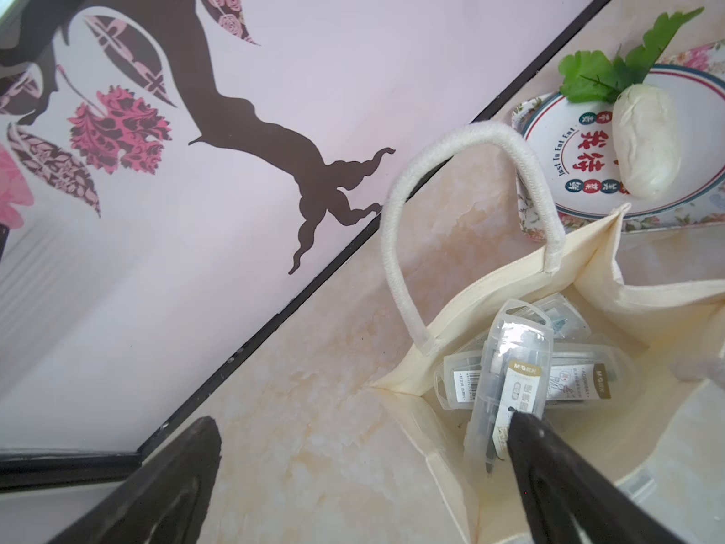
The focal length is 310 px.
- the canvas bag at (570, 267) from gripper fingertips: 23 centimeters
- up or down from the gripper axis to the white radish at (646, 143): Up
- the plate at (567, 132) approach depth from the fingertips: 36 centimeters
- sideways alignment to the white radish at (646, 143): Right: 28 centimeters
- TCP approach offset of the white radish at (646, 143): 26 centimeters
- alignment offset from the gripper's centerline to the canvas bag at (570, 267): Right: 17 centimeters, down: 3 centimeters
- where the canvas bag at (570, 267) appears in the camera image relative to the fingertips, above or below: Above
